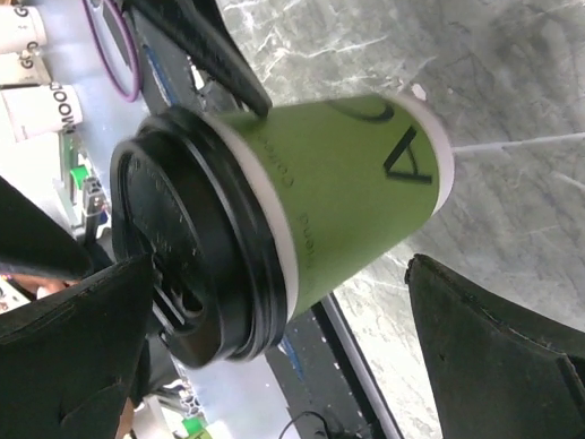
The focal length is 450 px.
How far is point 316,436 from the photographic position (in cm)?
37.6

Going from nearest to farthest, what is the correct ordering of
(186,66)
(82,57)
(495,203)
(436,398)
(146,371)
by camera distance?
(436,398) < (495,203) < (186,66) < (82,57) < (146,371)

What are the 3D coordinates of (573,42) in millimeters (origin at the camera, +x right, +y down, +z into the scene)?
(88, -55, 136)

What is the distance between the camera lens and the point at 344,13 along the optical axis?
20.6cm

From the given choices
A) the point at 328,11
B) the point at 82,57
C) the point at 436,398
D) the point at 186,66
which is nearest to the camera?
the point at 436,398

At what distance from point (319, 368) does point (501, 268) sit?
19.7 centimetres

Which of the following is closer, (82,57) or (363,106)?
(363,106)

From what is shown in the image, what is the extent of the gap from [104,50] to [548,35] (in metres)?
0.50

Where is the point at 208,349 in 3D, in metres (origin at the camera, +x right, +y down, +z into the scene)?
(-0.024, 0.038, 0.130)

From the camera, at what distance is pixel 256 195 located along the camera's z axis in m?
0.12

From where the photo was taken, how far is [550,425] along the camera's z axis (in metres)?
0.07

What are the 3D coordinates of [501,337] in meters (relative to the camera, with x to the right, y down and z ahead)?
(0.039, 0.022, 0.082)

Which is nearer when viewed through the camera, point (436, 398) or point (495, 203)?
point (436, 398)

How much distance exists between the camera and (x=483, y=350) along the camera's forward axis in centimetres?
9.0

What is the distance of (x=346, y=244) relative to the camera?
141 mm

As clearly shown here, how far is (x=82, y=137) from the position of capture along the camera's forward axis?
78.1 centimetres

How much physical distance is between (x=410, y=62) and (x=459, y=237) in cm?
7.9

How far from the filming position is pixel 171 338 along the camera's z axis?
0.487 feet

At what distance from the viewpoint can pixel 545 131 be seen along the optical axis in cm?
15.2

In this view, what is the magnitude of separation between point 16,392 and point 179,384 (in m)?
0.81

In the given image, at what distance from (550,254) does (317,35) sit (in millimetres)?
149

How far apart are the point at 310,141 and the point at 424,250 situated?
105 millimetres

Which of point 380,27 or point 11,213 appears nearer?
point 11,213
